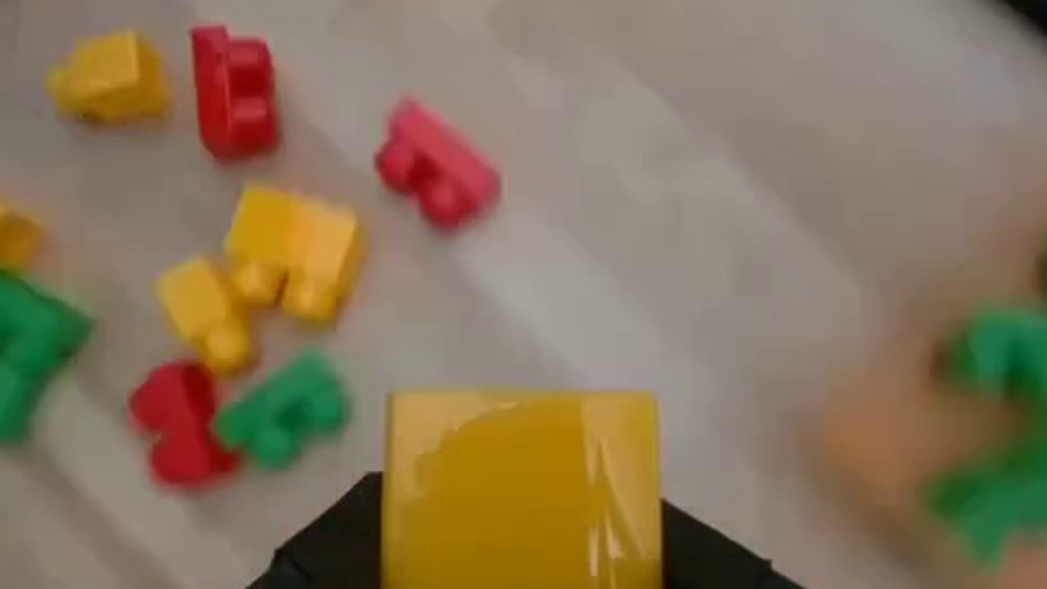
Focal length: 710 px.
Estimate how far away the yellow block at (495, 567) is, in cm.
7.9
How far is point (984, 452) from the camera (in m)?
0.348
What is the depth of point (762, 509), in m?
0.366
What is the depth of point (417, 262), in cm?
38.9
